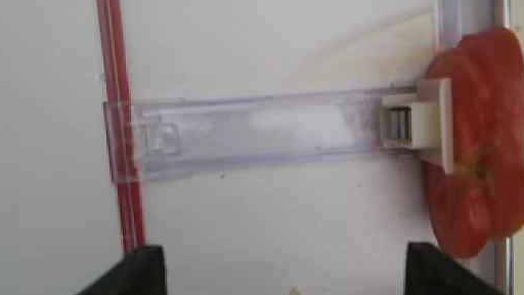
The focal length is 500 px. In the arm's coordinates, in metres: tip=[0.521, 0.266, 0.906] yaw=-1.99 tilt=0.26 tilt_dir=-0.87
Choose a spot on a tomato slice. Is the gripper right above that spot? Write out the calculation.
Tomato slice: at (484, 202)
Where the gripper would land: (251, 181)
Offset right in the picture ~ 0.094 m
Offset up in the picture ~ -0.001 m
Picture right, in the arm's axes = (cos(yaw), sin(yaw)) = (cos(-1.99), sin(-1.99)) = (-0.407, -0.913)
Picture up, in the arm's axes = (-sin(yaw), cos(yaw)) = (0.913, -0.407)
Move = offset right * picture right + offset up * picture up = 0.094 * (-0.407, -0.913) + (-0.001) * (0.913, -0.407) = (-0.039, -0.085) m
Target = tip + move = (0.521, 0.266) + (-0.039, -0.085) = (0.482, 0.181) m
Length of the move = sqrt((-0.039)**2 + (-0.085)**2) = 0.094 m
Lined up (within 0.02 m)? 0.094 >= 0.02, so no
